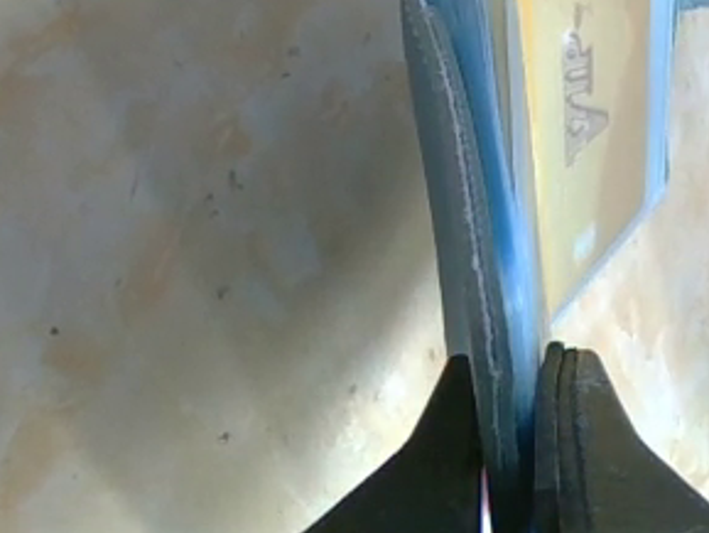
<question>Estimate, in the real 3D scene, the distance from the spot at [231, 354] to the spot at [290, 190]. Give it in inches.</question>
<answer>1.3 inches</answer>
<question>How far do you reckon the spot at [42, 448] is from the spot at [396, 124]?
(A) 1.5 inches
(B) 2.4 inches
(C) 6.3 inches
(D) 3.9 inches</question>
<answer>(D)</answer>
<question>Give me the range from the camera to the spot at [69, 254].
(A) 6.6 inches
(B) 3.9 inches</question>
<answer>(A)</answer>
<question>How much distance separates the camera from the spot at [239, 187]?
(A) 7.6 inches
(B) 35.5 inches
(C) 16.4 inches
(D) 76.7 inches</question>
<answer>(A)</answer>
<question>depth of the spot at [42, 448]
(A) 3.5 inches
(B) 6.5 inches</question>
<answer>(B)</answer>
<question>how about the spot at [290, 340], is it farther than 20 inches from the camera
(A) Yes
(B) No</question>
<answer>(B)</answer>
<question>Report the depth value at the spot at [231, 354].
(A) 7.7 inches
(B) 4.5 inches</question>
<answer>(A)</answer>
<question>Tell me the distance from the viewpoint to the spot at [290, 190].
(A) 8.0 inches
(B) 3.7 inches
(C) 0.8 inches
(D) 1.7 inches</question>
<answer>(A)</answer>
